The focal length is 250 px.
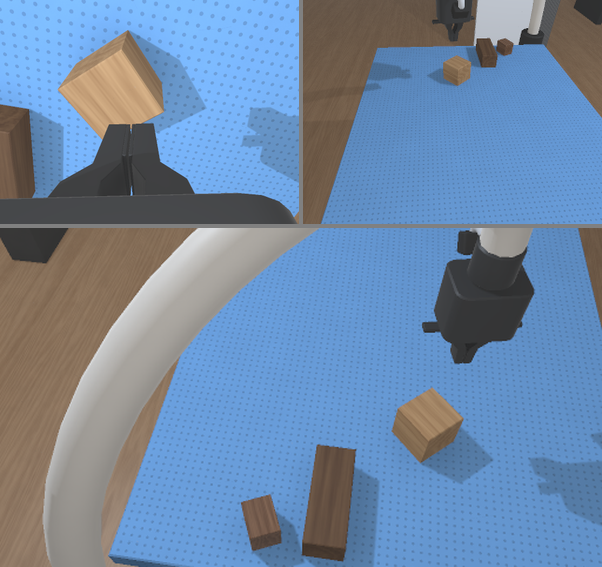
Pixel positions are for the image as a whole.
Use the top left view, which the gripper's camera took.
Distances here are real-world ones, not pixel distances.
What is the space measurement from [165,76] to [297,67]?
125mm

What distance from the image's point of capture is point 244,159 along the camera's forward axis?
0.974 feet

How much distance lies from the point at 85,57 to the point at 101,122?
0.071 metres

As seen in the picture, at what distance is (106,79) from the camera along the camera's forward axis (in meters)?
0.183

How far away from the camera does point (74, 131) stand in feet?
0.911

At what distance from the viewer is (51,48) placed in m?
0.231

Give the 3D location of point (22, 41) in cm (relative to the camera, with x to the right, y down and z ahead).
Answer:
(-11.2, -6.2, 22.8)

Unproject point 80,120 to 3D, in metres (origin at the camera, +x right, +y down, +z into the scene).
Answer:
(-0.074, 0.009, 0.270)

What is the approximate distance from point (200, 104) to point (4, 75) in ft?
0.634

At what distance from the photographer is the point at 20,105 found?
261 millimetres

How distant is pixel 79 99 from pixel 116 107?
27 millimetres

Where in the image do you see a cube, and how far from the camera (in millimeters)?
(114,86), 186 millimeters

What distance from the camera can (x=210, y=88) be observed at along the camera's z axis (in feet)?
0.819

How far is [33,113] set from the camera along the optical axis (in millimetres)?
266

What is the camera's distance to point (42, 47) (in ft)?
0.757
